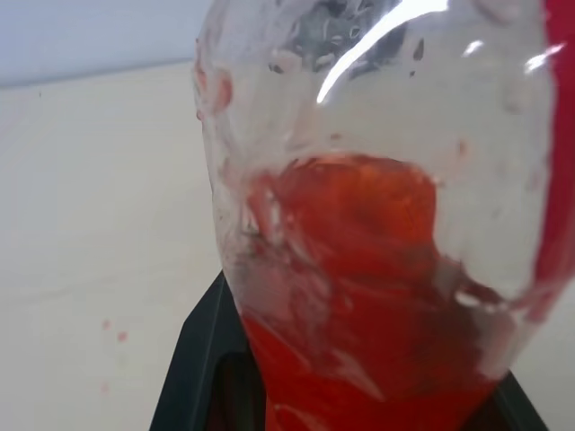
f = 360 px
In camera coordinates, the surface at (190, 338) has a depth of 7 cm.
The surface at (205, 378) is at a depth of 6 cm.
The camera sees the surface at (207, 378) at a depth of 6 cm.
